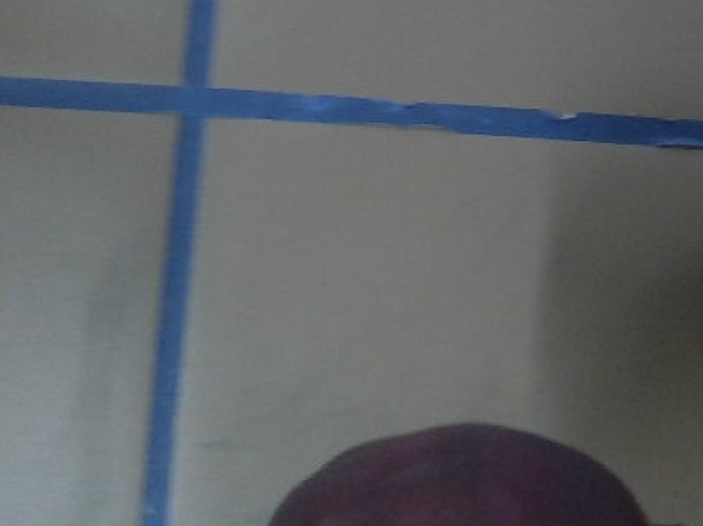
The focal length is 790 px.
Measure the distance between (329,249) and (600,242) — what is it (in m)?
0.094

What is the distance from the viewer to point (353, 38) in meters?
0.275

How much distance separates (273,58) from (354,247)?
0.071 m

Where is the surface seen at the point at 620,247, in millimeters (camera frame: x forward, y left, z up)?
(270, -93, 5)

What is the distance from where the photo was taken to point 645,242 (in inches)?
10.59

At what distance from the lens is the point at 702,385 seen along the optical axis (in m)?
0.268

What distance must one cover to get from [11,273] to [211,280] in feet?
0.233

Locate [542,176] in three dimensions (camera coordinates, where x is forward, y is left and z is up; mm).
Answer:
(271, -66, 30)

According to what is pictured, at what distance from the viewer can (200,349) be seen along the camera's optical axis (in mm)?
279

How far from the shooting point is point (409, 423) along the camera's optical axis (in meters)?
0.275

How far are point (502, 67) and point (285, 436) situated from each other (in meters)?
0.149

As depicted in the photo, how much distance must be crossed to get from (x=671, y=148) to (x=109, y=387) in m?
0.212

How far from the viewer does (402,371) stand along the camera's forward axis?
27.5 centimetres

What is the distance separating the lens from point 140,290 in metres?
0.281

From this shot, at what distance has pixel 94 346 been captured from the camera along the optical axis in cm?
28.2

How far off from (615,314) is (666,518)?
7.4 cm

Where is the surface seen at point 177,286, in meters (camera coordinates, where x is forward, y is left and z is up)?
(0.280, 0.061, -0.008)

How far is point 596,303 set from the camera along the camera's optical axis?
10.64 inches
